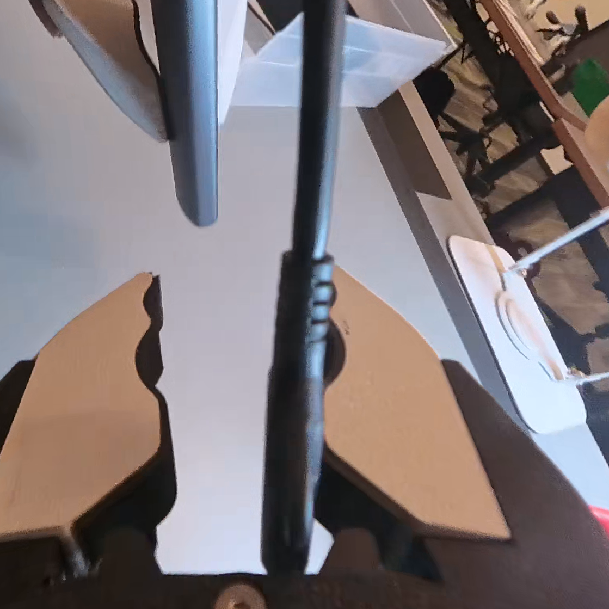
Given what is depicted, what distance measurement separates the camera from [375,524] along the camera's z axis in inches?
2.66

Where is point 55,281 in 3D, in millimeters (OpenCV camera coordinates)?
(-124, -11, 201)

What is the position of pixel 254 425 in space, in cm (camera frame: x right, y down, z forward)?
(-3.0, 6.8, 24.6)

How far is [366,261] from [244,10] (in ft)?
0.865

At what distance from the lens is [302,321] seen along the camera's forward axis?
6.9 cm

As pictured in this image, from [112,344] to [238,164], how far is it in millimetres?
271

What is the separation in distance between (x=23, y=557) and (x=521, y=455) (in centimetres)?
7.7

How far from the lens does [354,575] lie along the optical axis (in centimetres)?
5.5

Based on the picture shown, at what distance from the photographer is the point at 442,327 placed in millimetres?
436

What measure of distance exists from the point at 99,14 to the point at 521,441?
16.1cm

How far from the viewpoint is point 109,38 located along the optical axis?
134 millimetres

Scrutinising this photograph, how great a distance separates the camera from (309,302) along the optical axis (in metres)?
0.069

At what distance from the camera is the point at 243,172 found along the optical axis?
33.5cm

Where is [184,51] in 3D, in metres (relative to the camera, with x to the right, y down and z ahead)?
(-0.035, -0.073, 0.122)

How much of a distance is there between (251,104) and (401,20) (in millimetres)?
250

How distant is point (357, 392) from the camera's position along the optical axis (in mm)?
86

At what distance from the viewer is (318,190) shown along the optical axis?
0.068 metres
